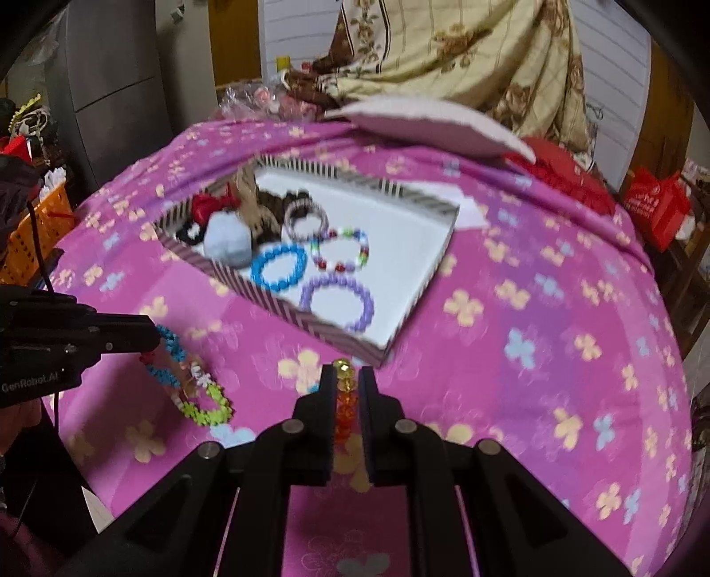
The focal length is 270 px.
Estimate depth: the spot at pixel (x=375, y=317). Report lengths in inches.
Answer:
9.3 inches
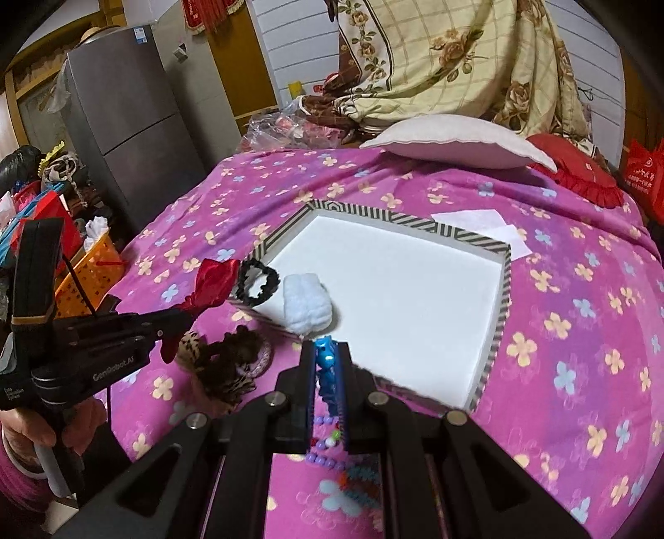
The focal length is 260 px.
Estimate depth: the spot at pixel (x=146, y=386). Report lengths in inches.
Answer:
10.8 inches
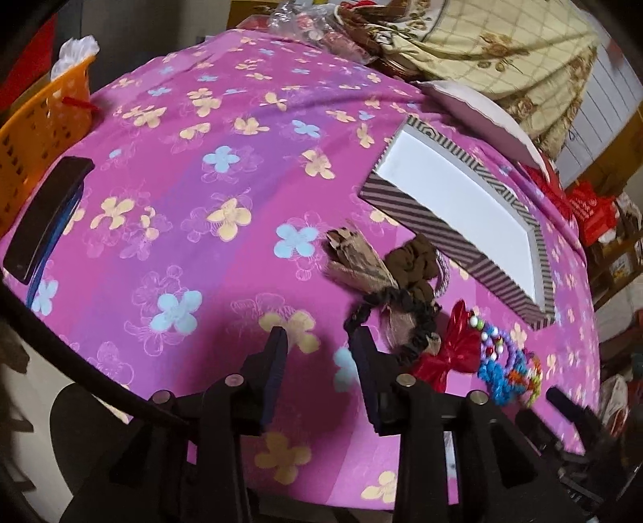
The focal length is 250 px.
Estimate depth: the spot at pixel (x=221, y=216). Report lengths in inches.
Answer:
7.6 inches
